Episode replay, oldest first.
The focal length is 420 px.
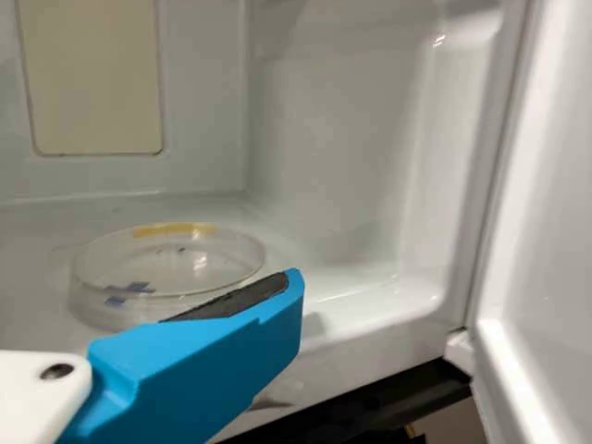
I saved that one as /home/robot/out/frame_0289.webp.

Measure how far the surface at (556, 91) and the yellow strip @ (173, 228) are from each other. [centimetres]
~23.0 cm
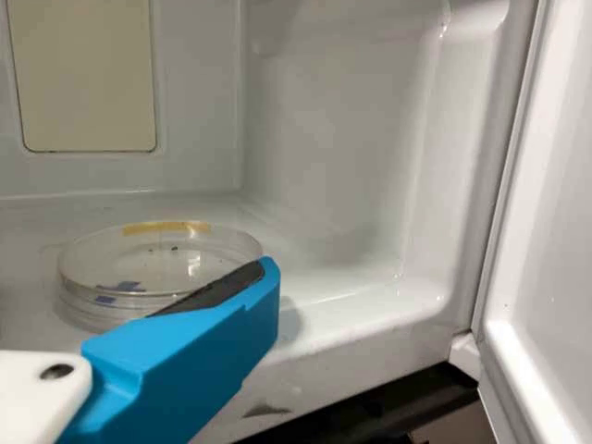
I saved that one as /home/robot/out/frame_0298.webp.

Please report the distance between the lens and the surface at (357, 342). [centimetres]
~19.1 cm
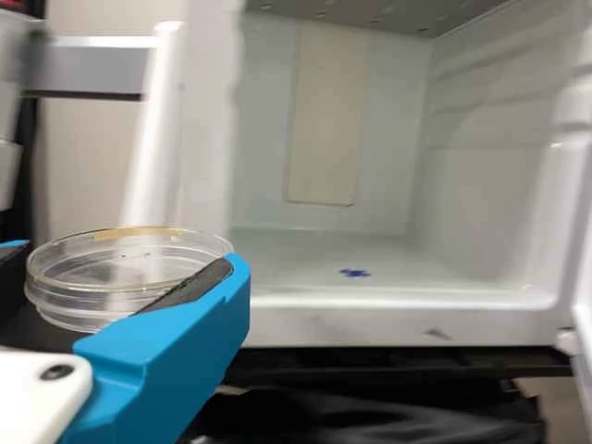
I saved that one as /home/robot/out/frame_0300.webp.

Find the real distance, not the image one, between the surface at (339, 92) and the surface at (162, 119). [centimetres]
~31.1 cm
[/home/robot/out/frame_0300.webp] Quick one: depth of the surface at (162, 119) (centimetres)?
~31.6 cm
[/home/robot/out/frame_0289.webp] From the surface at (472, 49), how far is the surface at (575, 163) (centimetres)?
~7.4 cm
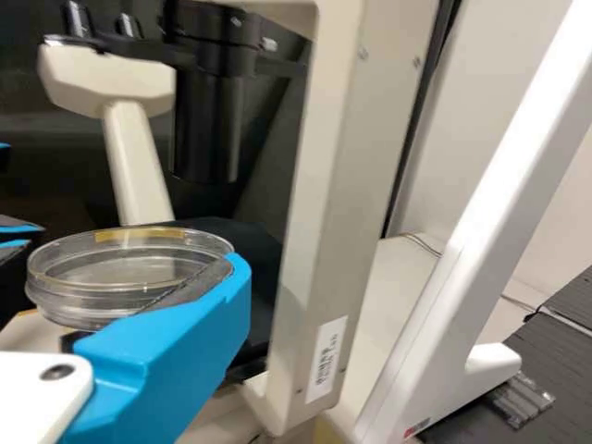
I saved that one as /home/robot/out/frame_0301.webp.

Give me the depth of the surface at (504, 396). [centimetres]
~27.9 cm
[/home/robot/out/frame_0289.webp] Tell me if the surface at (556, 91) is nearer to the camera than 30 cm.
yep
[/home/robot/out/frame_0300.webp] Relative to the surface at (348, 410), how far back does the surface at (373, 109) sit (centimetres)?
~25.1 cm
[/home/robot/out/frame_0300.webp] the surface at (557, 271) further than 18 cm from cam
yep
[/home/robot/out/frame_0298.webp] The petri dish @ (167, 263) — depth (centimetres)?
~23.6 cm
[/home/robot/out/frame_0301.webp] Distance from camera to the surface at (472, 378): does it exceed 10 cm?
yep
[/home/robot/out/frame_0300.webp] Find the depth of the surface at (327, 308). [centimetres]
~30.9 cm
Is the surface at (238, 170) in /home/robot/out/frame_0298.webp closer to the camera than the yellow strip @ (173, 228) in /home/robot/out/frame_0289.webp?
nope
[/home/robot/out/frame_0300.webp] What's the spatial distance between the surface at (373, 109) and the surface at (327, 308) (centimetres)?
~35.2 cm
